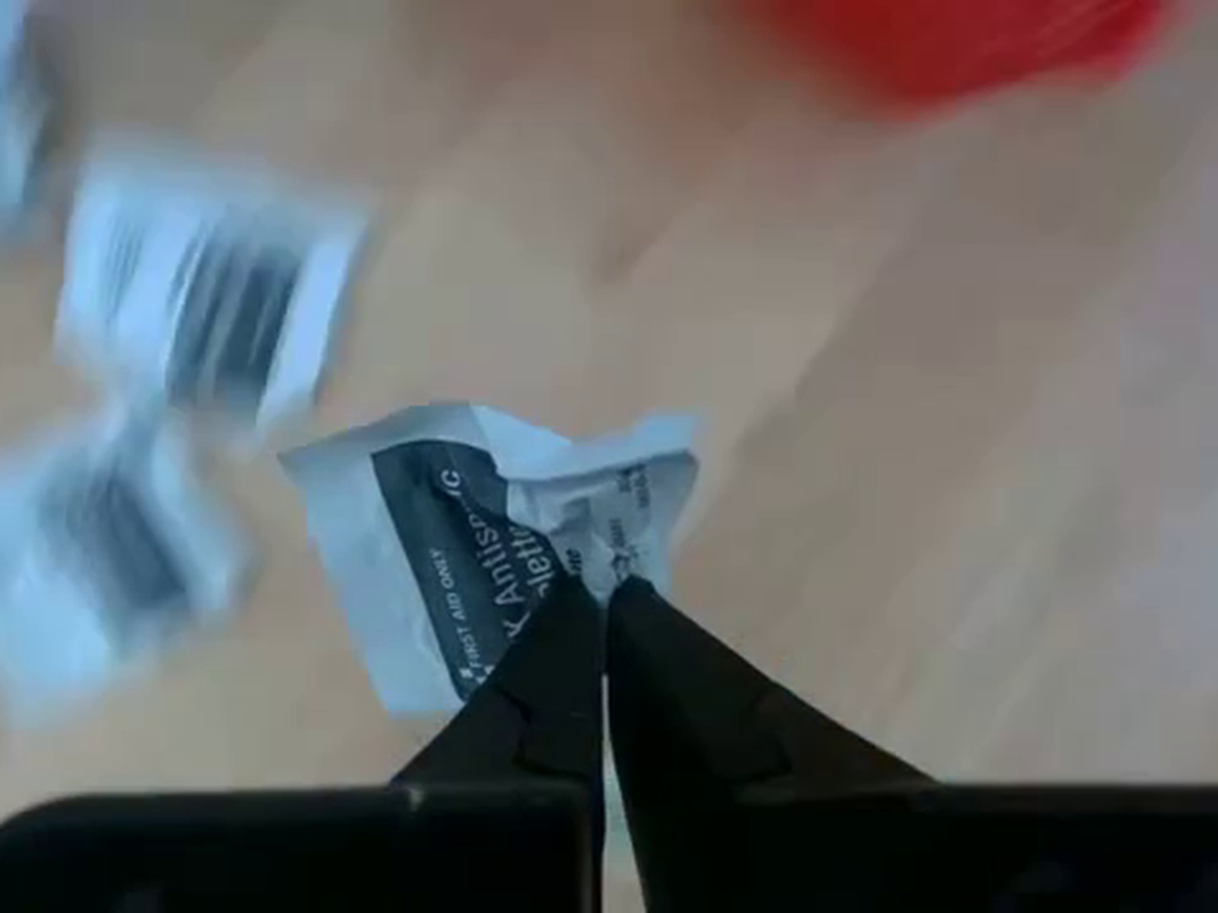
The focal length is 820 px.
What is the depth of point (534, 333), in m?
0.181
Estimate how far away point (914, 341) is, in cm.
19.1
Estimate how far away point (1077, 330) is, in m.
0.197
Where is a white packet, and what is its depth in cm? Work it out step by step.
Pixel: (79, 549)
Edges: (13, 450), (138, 668)
Span in pixels = √((138 − 13)² + (668 − 450)²) = 251 px
Physical span ≈ 5.2 cm
Depth = focal length × physical span ÷ span in pixels = 820 × 5.2 ÷ 251 = 17.0 cm
